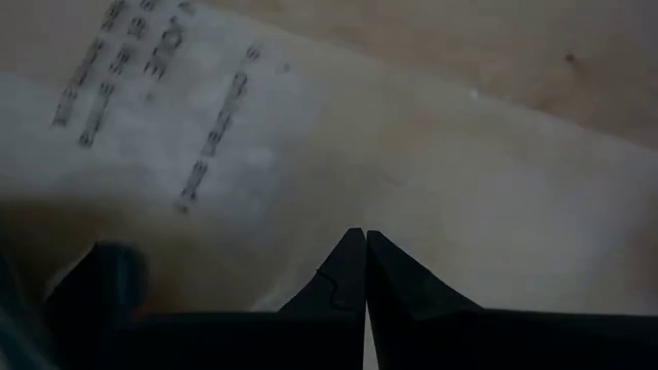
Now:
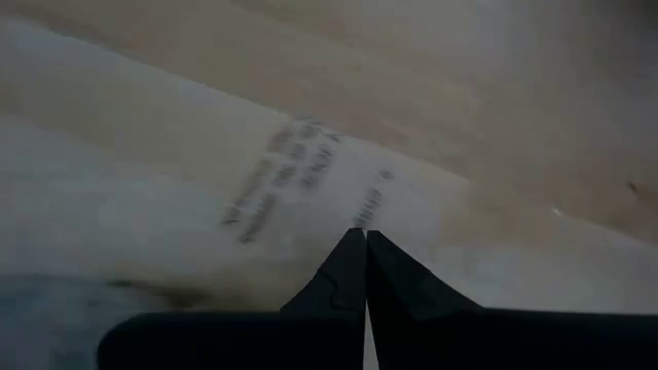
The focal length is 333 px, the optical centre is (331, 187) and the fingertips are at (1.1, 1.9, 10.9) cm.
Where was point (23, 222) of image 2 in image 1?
out of view
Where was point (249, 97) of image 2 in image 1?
out of view
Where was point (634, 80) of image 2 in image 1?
out of view
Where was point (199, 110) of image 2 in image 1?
out of view
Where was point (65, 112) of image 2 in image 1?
out of view
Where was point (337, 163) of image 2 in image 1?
[191, 42]
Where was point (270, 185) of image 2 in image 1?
[107, 74]
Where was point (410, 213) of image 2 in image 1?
[286, 101]
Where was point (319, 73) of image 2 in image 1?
out of view
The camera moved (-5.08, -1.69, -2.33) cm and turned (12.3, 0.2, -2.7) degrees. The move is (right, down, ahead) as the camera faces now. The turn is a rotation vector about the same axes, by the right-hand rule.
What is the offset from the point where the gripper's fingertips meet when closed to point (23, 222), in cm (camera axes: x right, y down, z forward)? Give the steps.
Same point in image 1: out of view, so can't triangulate
Depth by eye ≈ 13.2 cm
Right of the camera ≈ -12.4 cm
Down from the camera ≈ 1.4 cm
Offset = (right, down, depth) - fingertips = (-12.4, 1.4, 13.2) - (1.1, 1.9, 10.9) = (-13.5, -0.5, 2.3) cm
Would closing now pinch that exact spot? no
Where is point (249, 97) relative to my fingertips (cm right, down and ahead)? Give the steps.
Same point in image 1: out of view, so can't triangulate
Depth by eye ≈ 14.8 cm
Right of the camera = (x - centre x) × depth / focal length = (249 - 331) × 14.8 / 333 = -3.6 cm
Down from the camera = (y - centre y) × depth / focal length = (97 - 187) × 14.8 / 333 = -4.0 cm
Offset = (right, down, depth) - fingertips = (-3.6, -4.0, 14.8) - (1.1, 1.9, 10.9) = (-4.7, -5.9, 3.9) cm
Would closing now pinch that exact spot? no
